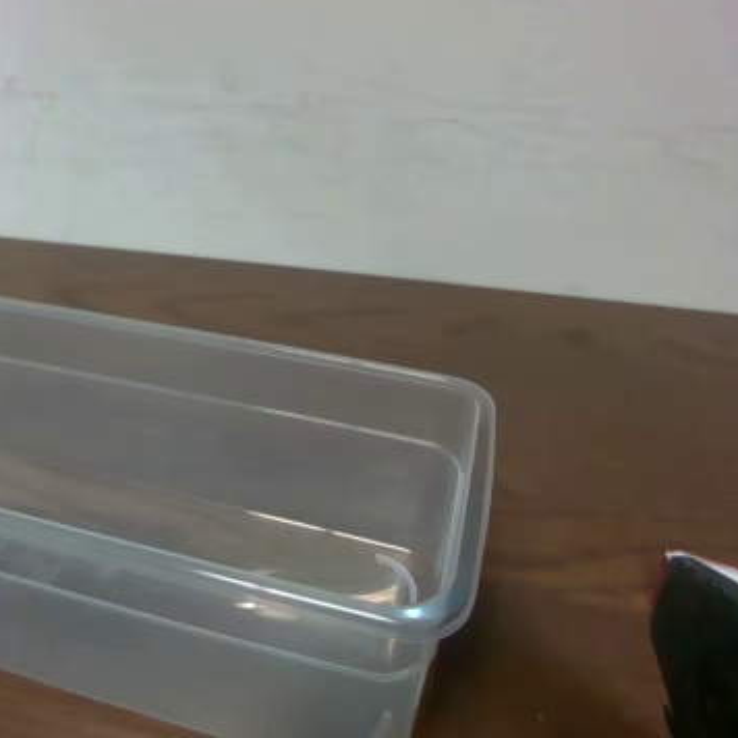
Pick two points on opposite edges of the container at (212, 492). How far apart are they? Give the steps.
True size ≈ 15.8 cm
Edge pixels: (36, 678), (99, 315)
Size in pixels = √((99 - 36)² + (678 - 315)²) = 368 px
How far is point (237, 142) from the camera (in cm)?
57.8
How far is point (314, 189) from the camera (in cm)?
58.6
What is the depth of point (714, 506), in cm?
36.9
